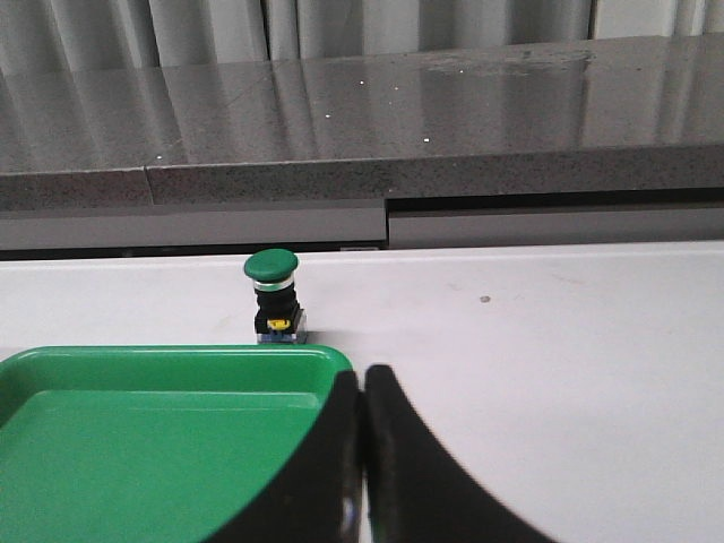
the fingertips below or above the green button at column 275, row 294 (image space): below
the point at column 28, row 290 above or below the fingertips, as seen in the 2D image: above
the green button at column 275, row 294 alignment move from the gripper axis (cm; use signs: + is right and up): [-6.2, -8.8]
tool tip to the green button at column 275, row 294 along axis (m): 0.254
